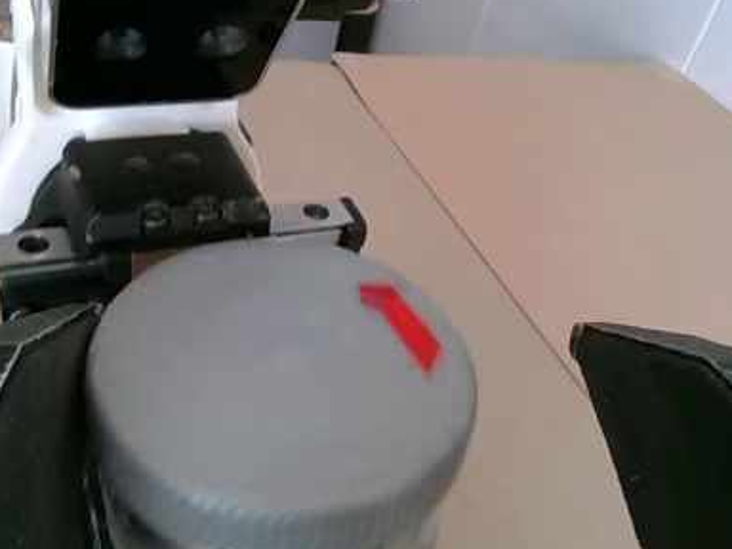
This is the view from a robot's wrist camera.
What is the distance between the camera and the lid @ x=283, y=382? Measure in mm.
89 mm
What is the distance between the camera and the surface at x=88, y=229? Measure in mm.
127 mm
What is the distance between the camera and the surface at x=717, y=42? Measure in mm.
774 mm
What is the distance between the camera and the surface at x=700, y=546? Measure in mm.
80 mm
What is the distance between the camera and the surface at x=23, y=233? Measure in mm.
132 mm
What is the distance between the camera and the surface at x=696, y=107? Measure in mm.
798 mm
